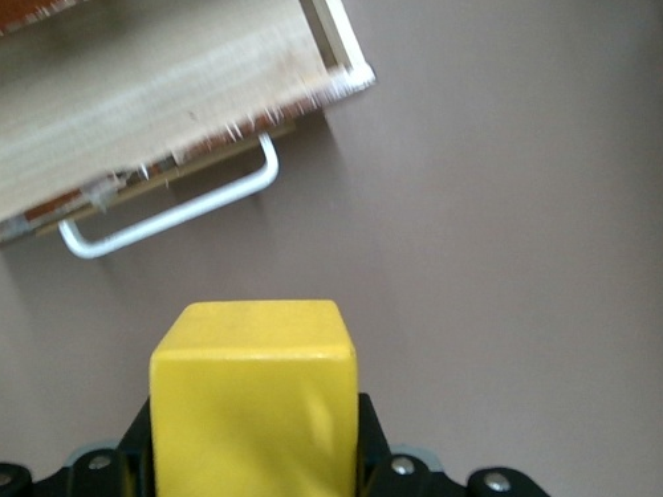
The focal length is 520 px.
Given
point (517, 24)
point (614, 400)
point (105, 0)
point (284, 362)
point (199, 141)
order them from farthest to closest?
1. point (614, 400)
2. point (517, 24)
3. point (105, 0)
4. point (199, 141)
5. point (284, 362)

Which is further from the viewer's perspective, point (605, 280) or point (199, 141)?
point (605, 280)

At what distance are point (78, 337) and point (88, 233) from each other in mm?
108

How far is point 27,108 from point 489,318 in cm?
46.4

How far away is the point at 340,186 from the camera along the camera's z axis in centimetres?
51.6

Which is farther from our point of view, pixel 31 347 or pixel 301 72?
pixel 31 347

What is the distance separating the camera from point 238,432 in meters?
0.125

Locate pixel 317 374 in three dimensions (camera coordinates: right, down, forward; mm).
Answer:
(-3, 30, 125)

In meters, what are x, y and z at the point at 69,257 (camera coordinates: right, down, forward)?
(-0.268, 0.010, 0.508)

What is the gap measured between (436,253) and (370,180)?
0.328 feet

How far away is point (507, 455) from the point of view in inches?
21.77

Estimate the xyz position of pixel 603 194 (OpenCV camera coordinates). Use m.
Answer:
(0.274, -0.055, 0.531)

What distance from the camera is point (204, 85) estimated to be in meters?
0.383

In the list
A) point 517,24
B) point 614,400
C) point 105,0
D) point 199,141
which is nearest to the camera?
point 199,141

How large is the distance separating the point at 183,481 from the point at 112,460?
0.75 inches

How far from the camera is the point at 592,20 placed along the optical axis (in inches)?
20.22

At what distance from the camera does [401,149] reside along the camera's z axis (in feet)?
1.692

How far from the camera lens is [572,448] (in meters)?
0.556

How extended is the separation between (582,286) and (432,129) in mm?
223

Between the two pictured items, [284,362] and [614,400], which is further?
[614,400]

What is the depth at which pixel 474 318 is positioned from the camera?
53.7 cm

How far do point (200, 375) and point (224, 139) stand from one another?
0.756 feet

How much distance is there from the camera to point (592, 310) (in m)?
0.543
